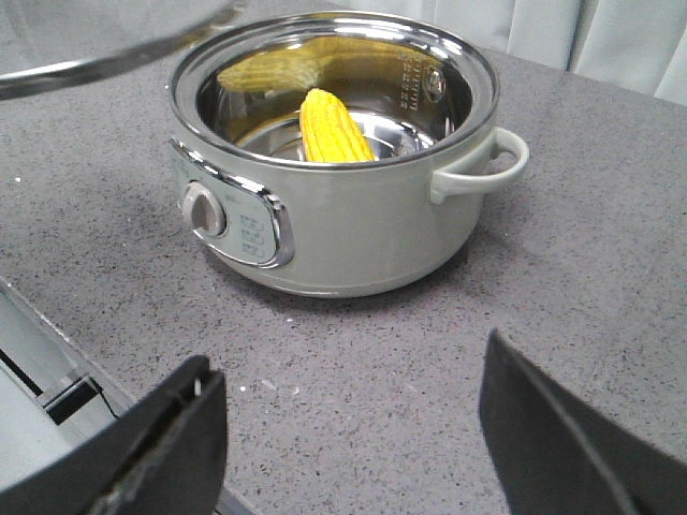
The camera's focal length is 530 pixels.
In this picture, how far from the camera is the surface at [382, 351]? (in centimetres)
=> 37.5 centimetres
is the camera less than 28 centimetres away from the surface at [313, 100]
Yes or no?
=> No
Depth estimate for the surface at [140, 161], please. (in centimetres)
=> 54.3 centimetres
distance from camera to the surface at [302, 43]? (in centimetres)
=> 46.7 centimetres
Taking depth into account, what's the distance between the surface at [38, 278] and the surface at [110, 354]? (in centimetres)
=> 10.8 centimetres
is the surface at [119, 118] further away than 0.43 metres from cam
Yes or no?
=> Yes
